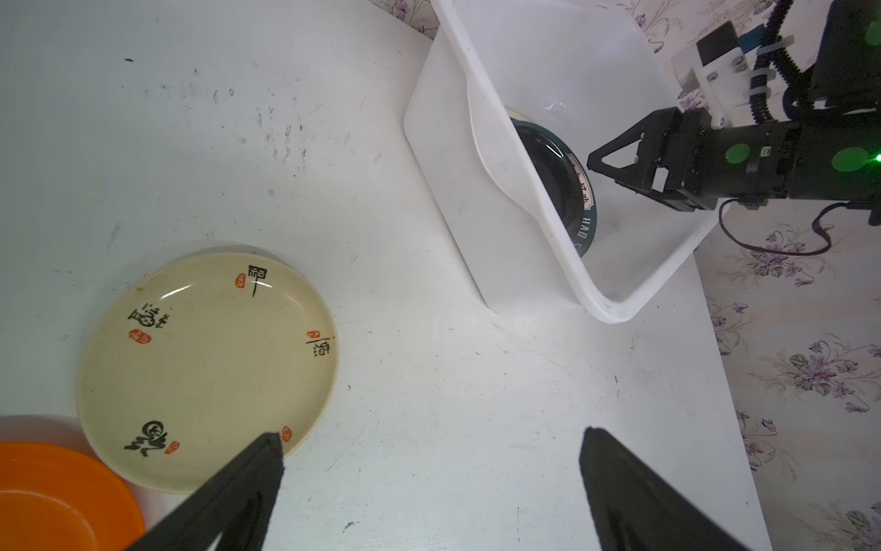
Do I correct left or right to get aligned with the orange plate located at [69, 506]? left
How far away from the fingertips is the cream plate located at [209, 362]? 8.2 in
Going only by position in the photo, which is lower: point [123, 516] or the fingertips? point [123, 516]
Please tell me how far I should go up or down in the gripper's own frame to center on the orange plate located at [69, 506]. 3.9 in down
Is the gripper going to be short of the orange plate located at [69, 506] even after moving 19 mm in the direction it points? yes
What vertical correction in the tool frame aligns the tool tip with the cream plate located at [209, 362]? 2.7 in down
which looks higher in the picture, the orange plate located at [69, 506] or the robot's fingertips the robot's fingertips
